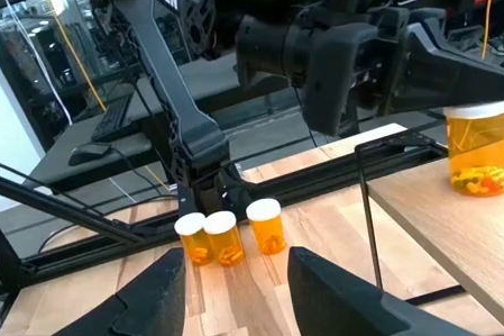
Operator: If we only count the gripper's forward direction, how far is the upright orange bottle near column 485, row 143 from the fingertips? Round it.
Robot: 6 in
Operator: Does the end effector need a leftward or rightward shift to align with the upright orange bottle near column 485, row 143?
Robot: Right
